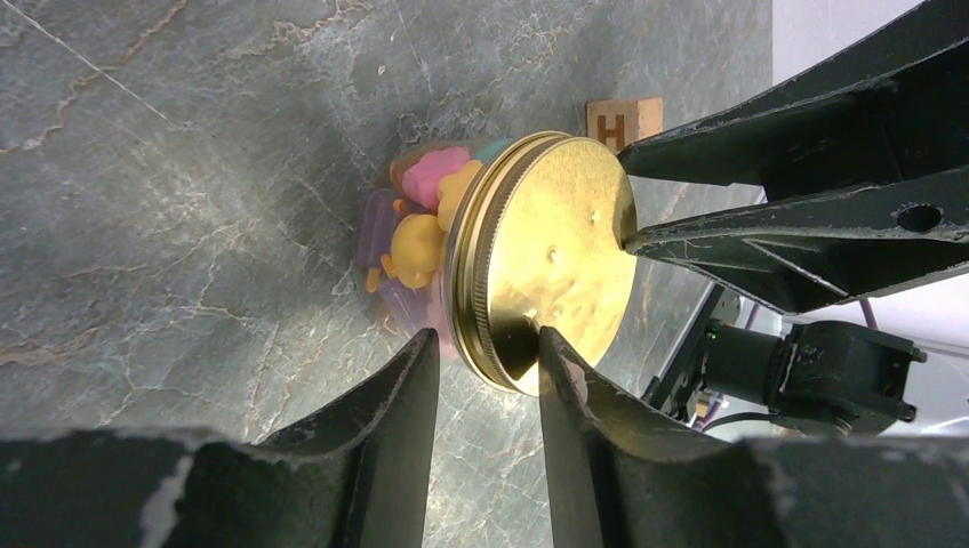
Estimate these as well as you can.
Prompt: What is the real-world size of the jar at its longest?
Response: I'd guess 9.9 centimetres.

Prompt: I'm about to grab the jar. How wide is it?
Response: That'd be about 6.7 centimetres.

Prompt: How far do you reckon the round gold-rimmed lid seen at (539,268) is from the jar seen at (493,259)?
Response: That's roughly 2.0 centimetres.

